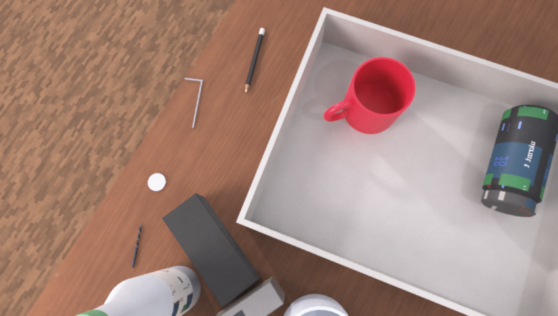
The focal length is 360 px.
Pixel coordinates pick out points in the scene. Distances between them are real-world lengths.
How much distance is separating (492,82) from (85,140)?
1.223m

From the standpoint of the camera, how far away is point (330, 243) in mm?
489

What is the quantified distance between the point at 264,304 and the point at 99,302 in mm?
236

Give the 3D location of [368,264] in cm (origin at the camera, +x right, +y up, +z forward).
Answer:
(11.9, -14.0, 48.2)

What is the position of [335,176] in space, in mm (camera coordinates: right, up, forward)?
(78, -25, 507)

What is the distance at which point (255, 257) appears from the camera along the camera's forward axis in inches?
19.34

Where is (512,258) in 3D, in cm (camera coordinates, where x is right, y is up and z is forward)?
(30.5, -13.1, 47.8)

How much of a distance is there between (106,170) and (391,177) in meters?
1.037

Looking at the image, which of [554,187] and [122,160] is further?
[122,160]

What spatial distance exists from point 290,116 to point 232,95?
0.097m

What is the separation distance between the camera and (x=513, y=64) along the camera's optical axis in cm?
53.6

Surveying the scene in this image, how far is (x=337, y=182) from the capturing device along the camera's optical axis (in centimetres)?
50.6

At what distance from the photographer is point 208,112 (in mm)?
536

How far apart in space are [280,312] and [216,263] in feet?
0.365

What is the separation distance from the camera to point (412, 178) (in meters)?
0.503

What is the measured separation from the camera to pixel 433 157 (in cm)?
50.8

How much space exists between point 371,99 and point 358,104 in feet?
0.292

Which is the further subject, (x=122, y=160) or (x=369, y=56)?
(x=122, y=160)

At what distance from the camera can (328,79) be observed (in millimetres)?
537

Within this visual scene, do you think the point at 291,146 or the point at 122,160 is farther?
the point at 122,160

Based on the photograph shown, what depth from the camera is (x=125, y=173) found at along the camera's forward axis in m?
0.521
